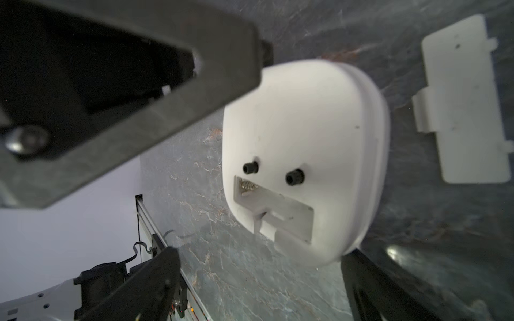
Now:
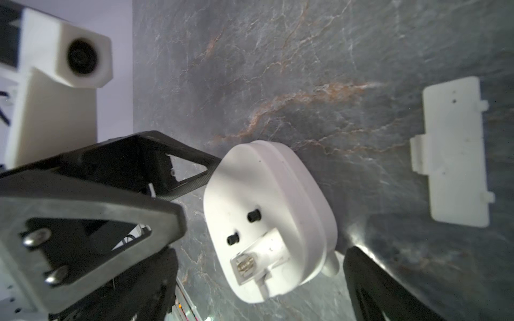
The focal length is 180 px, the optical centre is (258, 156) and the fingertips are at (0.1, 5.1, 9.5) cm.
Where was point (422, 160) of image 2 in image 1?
[427, 116]
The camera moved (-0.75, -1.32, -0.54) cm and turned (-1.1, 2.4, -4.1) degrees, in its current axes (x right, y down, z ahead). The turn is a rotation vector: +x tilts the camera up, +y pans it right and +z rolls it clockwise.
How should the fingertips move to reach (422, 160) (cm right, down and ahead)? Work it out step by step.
Same point in image 1: (427, 116)
Lens distortion: small, but non-square pixels can throw off triangulation
Depth: about 8.5 cm
Right of the camera = (x - centre x) * depth / focal length = (422 - 258) * 8.5 / 180 = 7.7 cm
Down from the camera = (y - centre y) * depth / focal length = (160 - 156) * 8.5 / 180 = 0.2 cm
Offset = (right, down, depth) - fingertips = (7.7, 0.2, 8.5) - (0.1, 5.1, 9.5) = (7.6, -4.9, -1.0) cm
If I closed now, would that point be between the fingertips? no
